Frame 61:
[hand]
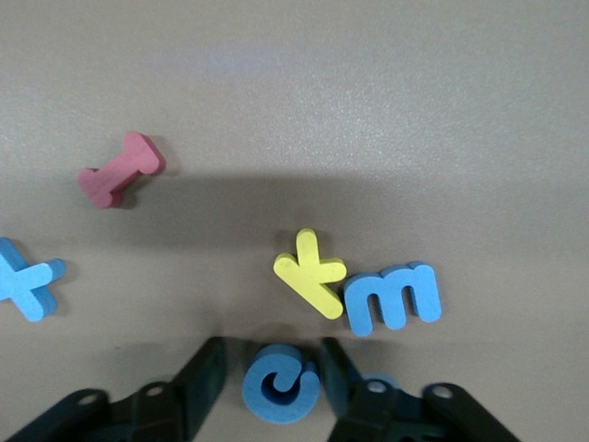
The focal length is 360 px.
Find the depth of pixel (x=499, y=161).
0.137 m

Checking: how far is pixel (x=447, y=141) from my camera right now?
0.136 m

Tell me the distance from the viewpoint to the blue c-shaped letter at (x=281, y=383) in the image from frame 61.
0.143 m

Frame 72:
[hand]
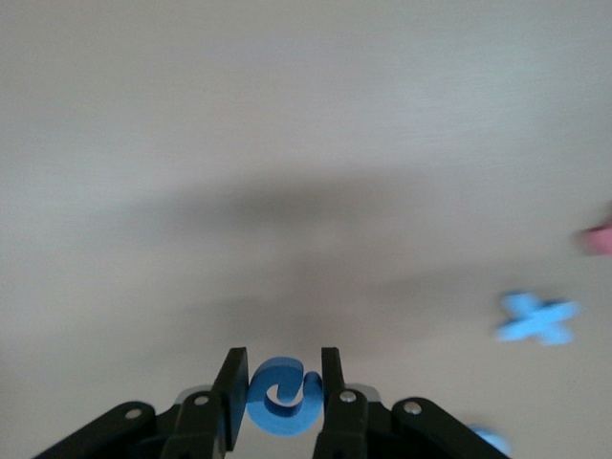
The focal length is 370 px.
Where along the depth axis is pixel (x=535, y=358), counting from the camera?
0.215 m

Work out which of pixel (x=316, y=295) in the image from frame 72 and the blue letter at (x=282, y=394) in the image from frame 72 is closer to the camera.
the blue letter at (x=282, y=394) in the image from frame 72

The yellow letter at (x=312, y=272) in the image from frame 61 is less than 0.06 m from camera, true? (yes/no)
no

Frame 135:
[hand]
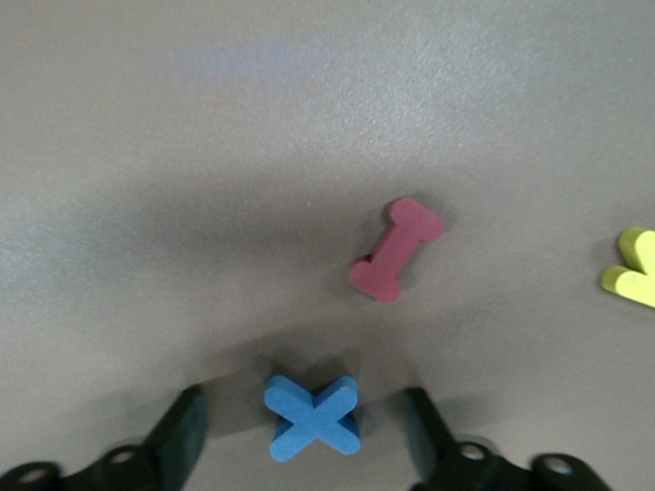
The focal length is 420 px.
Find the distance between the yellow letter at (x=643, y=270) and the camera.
0.126 m

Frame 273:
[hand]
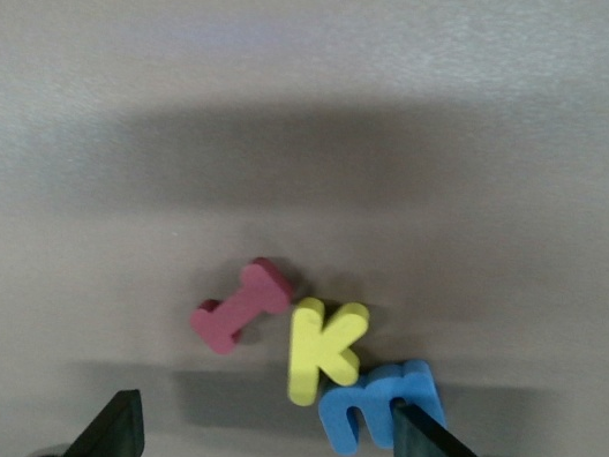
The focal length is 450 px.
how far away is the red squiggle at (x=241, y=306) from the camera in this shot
0.133 m

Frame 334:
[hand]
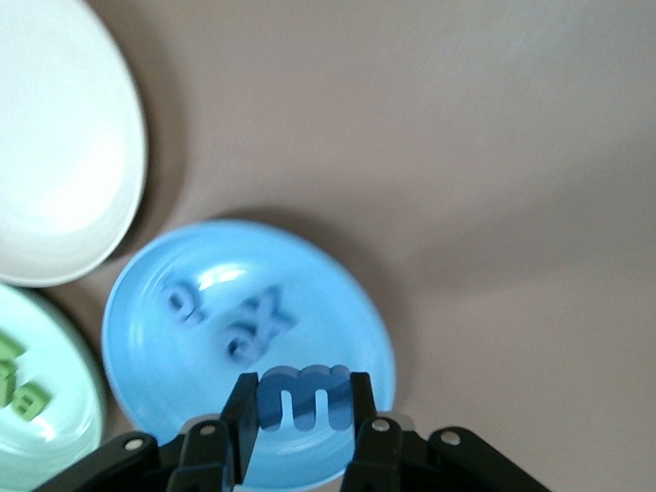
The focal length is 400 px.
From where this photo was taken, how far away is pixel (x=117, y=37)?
0.235 m

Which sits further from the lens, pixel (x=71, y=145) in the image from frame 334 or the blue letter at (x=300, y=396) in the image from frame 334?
pixel (x=71, y=145) in the image from frame 334

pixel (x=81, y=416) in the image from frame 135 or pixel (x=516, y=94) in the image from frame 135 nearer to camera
pixel (x=516, y=94) in the image from frame 135

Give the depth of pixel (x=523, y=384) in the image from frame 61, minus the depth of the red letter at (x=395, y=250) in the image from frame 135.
0.022 m

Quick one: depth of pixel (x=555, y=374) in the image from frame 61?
0.149 m

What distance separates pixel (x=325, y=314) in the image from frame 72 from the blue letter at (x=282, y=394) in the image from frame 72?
0.081 m

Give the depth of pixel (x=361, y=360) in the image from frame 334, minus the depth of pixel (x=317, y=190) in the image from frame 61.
0.115 m

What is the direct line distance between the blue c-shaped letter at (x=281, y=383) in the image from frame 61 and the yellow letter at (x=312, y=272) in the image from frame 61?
0.048 m

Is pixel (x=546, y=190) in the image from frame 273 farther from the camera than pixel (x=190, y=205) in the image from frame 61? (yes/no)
no

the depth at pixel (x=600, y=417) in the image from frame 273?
0.128 m

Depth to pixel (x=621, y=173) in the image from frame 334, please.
0.211 m

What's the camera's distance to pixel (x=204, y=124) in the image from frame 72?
0.213 m

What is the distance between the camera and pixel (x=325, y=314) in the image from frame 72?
0.228 m

